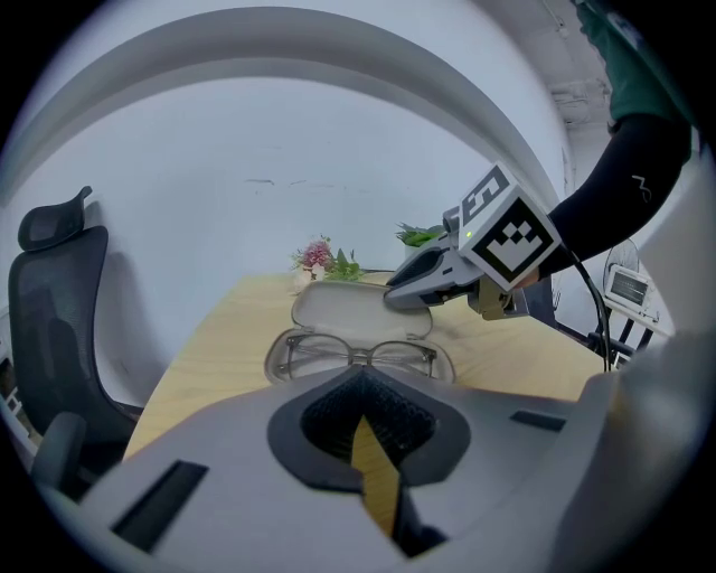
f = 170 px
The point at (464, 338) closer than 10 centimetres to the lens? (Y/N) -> N.
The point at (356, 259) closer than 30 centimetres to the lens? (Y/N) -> N.
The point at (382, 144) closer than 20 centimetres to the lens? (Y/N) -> N.
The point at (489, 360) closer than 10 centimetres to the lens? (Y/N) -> N.
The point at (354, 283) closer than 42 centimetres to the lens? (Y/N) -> Y.
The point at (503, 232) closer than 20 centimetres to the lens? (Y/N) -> Y.
